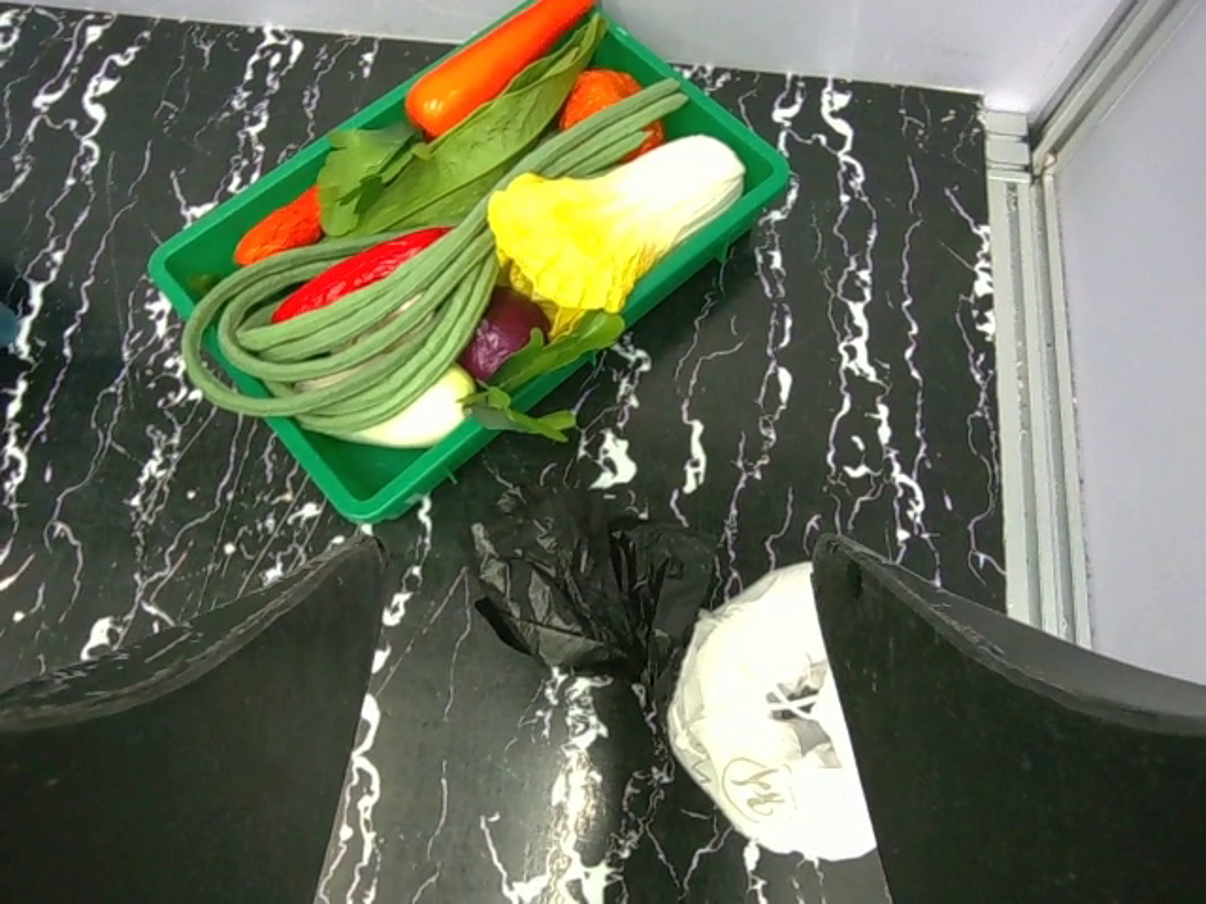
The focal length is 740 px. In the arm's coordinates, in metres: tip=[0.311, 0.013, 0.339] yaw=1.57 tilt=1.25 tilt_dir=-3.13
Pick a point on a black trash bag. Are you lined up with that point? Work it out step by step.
Black trash bag: pixel (596, 594)
Spot straight below the gripper: (616, 688)
Gap right in the image ≈ -0.012 m
Gap up in the image ≈ 0.051 m
Image right, in the arm's axes = (cos(yaw), sin(yaw)) = (cos(1.57), sin(1.57)) = (0.001, 1.000)
Image up, in the arm's axes = (-sin(yaw), cos(yaw)) = (-1.000, 0.001)
Move = gap right × image right + gap up × image up = -0.012 × (0.001, 1.000) + 0.051 × (-1.000, 0.001) = (-0.051, -0.012) m
Target = tip + move = (0.311, 0.013) + (-0.051, -0.012) = (0.260, 0.001) m
Length of the move = √((-0.051)² + (-0.012)²) = 0.052 m
Lined up (within 0.02 m)? 0.052 ≥ 0.02, so no
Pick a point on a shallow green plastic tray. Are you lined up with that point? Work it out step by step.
Shallow green plastic tray: pixel (370, 471)
Spot straight below the gripper: (616, 688)
Gap right in the image ≈ -0.164 m
Gap up in the image ≈ 0.139 m
Image right, in the arm's axes = (cos(yaw), sin(yaw)) = (cos(1.57), sin(1.57)) = (0.001, 1.000)
Image up, in the arm's axes = (-sin(yaw), cos(yaw)) = (-1.000, 0.001)
Move = gap right × image right + gap up × image up = -0.164 × (0.001, 1.000) + 0.139 × (-1.000, 0.001) = (-0.139, -0.164) m
Target = tip + move = (0.311, 0.013) + (-0.139, -0.164) = (0.172, -0.151) m
Length of the move = √((-0.139)² + (-0.164)²) = 0.215 m
Lined up (within 0.02 m)? 0.215 ≥ 0.02, so no
